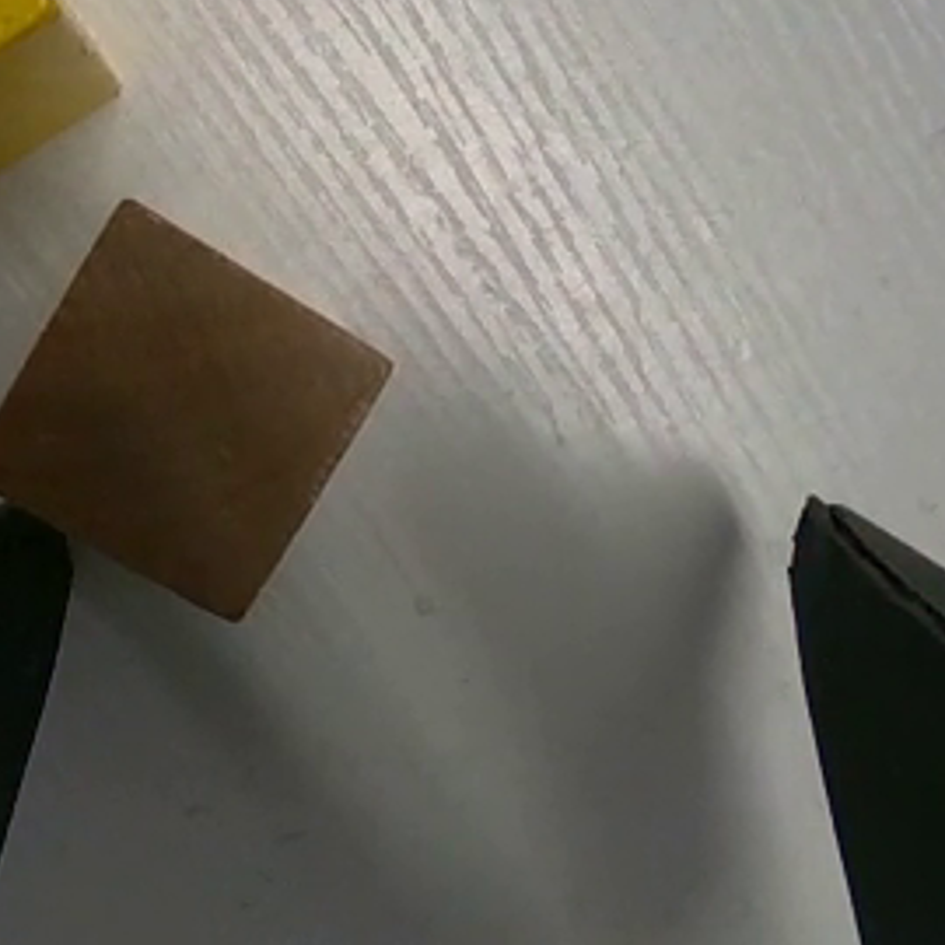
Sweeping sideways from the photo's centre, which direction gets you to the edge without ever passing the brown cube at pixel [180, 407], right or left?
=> Right
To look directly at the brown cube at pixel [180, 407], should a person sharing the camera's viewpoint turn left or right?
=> Left
